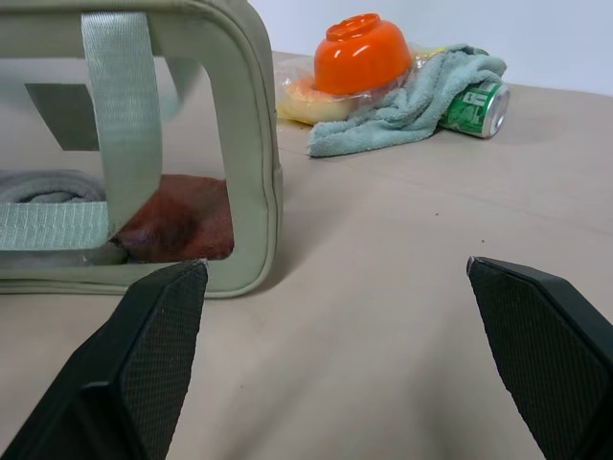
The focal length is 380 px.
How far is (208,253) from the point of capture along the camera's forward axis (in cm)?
20.8

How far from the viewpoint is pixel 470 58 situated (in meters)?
0.392

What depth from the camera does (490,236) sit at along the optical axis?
26.5 cm

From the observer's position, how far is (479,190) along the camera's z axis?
31.5cm

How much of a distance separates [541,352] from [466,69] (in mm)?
377

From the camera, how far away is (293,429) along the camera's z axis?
0.526ft

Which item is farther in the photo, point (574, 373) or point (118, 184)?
point (118, 184)

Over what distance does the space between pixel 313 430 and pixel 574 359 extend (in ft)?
0.402

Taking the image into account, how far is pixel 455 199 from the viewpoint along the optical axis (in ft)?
1.000

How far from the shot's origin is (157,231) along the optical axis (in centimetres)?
20.6

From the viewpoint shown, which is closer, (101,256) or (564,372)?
(564,372)

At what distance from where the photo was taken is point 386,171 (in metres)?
0.345

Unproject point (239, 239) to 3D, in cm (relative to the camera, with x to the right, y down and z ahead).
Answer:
(-3.3, 0.5, 20.2)

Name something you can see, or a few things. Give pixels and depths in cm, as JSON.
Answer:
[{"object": "green can", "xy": [473, 106], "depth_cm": 37.8}, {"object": "pale mint cloth", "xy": [421, 97], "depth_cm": 37.0}]

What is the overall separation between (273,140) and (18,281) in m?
0.171

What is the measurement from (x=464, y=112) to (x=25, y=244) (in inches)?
15.14

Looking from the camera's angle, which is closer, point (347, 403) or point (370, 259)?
point (347, 403)

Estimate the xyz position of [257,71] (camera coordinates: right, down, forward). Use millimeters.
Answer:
(-19, -67, 158)
